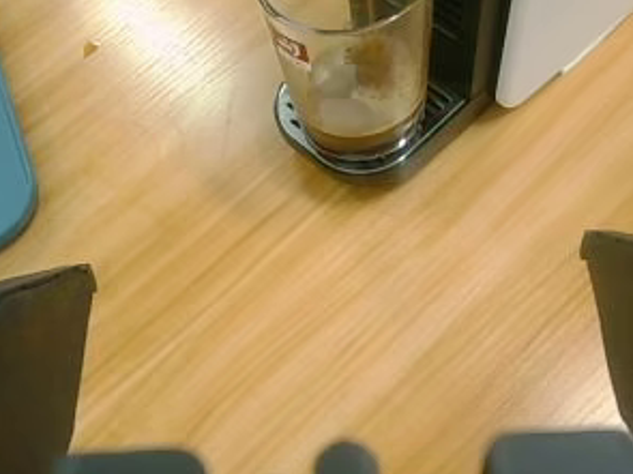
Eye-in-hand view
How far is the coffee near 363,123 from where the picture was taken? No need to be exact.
~0.30 m.
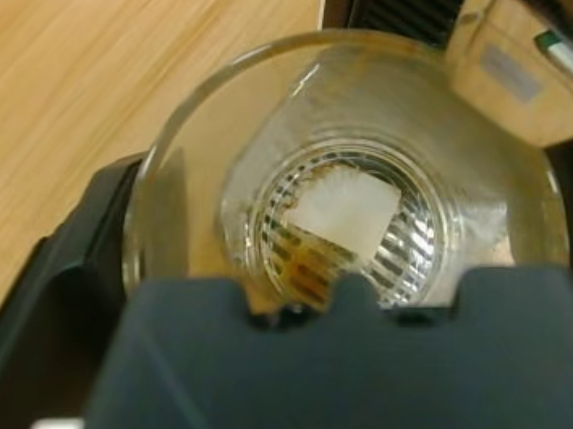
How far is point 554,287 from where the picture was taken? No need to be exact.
~0.05 m.
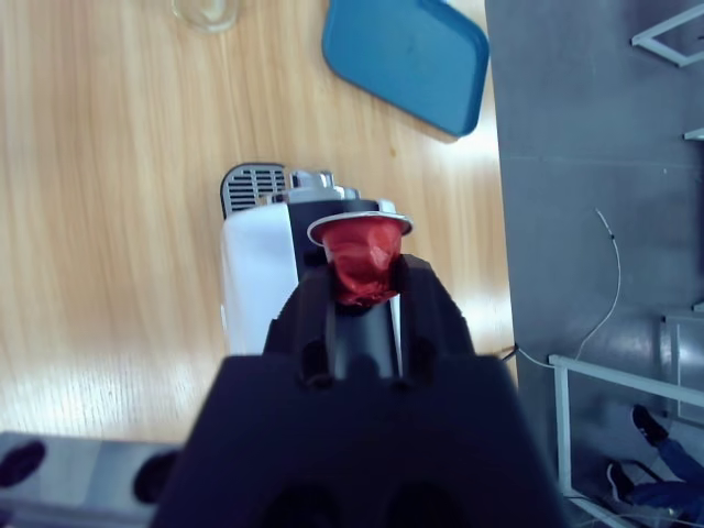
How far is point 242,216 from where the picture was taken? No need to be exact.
~0.16 m.
